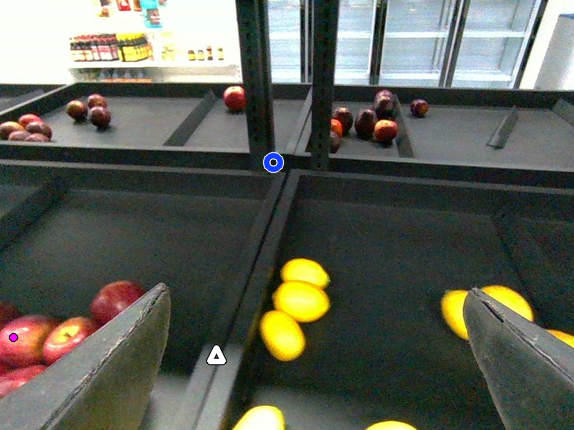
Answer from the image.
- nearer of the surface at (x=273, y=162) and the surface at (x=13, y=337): The surface at (x=13, y=337).
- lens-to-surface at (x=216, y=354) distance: 17.9 in.
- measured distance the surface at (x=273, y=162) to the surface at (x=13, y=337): 25.1 in.
